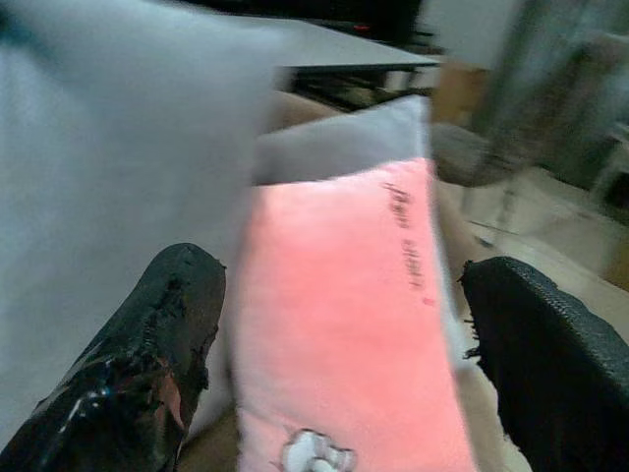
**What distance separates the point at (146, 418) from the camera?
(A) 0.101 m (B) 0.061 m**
B

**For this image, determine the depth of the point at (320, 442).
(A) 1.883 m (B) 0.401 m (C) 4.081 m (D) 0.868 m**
B

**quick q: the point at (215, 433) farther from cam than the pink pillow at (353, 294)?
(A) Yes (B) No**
A

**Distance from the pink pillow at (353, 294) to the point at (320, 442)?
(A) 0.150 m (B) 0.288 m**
A

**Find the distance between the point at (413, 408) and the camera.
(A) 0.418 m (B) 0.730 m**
A

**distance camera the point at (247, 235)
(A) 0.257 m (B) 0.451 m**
B

